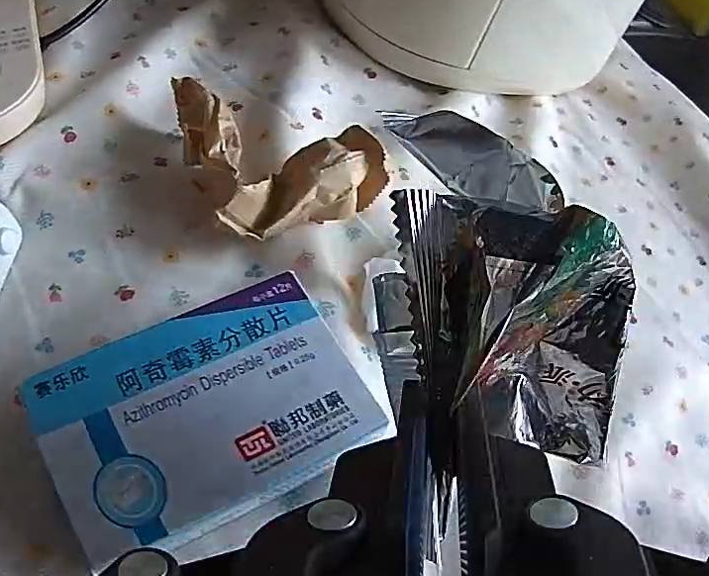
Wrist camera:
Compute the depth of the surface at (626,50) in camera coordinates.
~44.3 centimeters
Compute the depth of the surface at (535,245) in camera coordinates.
~12.2 centimeters
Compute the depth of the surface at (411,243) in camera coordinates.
~13.0 centimeters
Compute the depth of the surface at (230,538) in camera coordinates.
~18.2 centimeters
